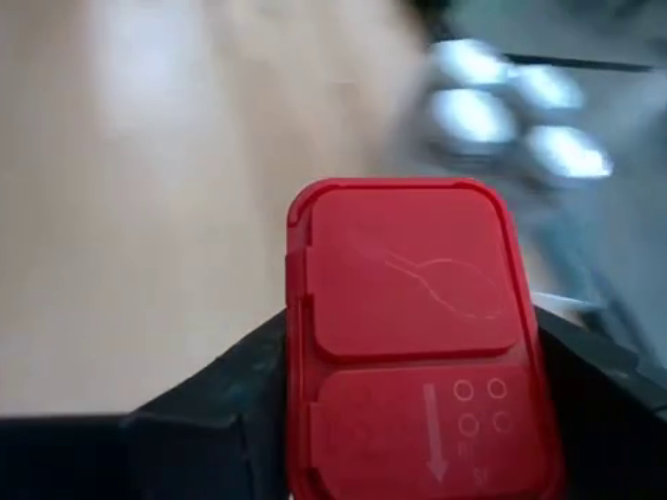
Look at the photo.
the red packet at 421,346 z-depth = 75 millimeters.
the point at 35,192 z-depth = 281 millimeters.
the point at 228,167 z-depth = 334 millimeters.
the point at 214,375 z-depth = 71 millimeters.
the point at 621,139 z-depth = 2211 millimeters.
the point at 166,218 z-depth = 300 millimeters.
